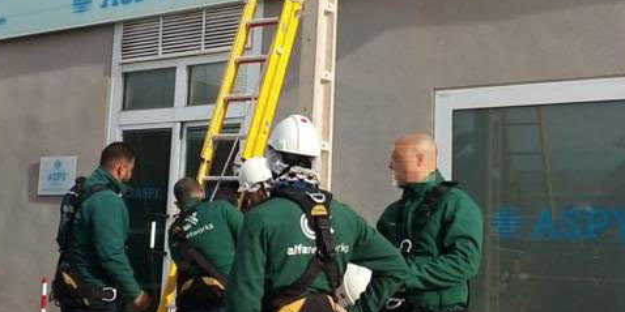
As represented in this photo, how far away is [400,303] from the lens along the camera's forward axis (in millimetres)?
5133

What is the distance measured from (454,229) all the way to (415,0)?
4.45 metres

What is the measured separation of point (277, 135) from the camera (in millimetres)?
4404

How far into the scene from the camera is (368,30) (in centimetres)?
945

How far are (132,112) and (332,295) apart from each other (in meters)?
7.60

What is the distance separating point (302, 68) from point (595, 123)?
2592mm

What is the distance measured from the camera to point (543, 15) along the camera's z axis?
329 inches

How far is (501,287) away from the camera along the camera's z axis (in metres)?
8.47

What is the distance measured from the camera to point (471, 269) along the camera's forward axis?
5098 millimetres

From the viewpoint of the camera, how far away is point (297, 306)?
13.4ft

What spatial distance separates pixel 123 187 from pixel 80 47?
5821mm

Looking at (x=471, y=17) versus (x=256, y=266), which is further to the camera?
(x=471, y=17)

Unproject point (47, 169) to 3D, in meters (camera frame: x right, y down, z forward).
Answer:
(-3.14, 0.15, 12.19)

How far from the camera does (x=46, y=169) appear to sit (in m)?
12.2

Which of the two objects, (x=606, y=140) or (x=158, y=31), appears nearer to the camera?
(x=606, y=140)

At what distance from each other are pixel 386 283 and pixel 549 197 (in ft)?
13.2

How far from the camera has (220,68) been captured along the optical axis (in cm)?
1067

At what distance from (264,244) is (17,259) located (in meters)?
8.93

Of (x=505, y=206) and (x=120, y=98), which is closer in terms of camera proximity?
(x=505, y=206)

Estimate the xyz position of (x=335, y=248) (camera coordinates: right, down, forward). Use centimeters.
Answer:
(9, 38, 422)

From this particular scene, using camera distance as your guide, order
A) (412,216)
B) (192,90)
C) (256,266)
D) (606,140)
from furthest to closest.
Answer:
(192,90)
(606,140)
(412,216)
(256,266)

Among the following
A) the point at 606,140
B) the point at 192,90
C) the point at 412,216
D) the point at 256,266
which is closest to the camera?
the point at 256,266

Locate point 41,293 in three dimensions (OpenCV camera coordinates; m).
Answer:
(-3.11, 1.56, 11.86)
